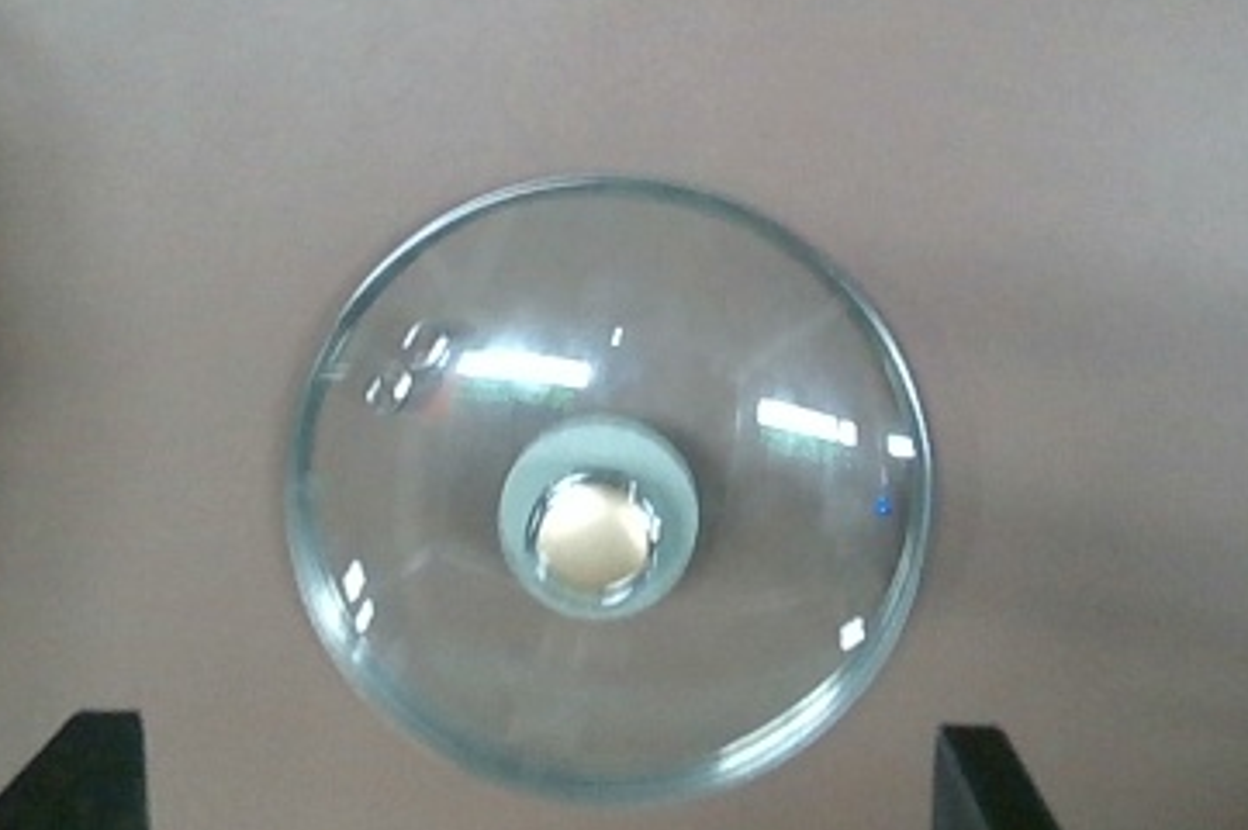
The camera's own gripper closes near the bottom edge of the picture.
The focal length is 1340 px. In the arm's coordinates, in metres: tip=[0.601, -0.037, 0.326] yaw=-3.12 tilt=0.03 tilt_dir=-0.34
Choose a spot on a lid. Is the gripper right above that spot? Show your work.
Lid: pixel (610, 482)
Spot straight below the gripper: (622, 387)
Offset right in the picture ≈ -0.004 m
Offset up in the picture ≈ -0.028 m
Picture right, in the arm's axes = (cos(yaw), sin(yaw)) = (cos(-3.12), sin(-3.12)) = (-1.000, -0.022)
Picture up, in the arm's axes = (-sin(yaw), cos(yaw)) = (0.022, -1.000)
Move = offset right × picture right + offset up × picture up = -0.004 × (-1.000, -0.022) + (-0.028) × (0.022, -1.000) = (0.003, 0.028) m
Goal = tip + move = (0.601, -0.037) + (0.003, 0.028) = (0.604, -0.009) m
Distance to move = √(0.003² + 0.028²) = 0.028 m
Lined up (within 0.02 m)? 0.028 ≥ 0.02, so no
